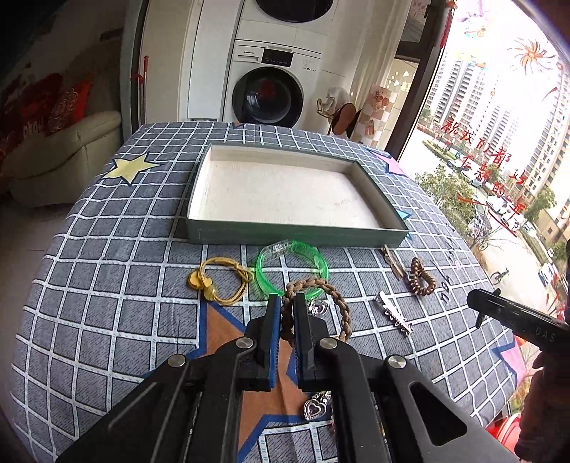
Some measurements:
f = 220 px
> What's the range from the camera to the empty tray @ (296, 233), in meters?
0.243 m
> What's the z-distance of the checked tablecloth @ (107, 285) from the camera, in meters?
0.167 m
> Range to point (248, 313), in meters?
0.193 m
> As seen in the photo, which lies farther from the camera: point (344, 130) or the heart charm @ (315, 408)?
Point (344, 130)
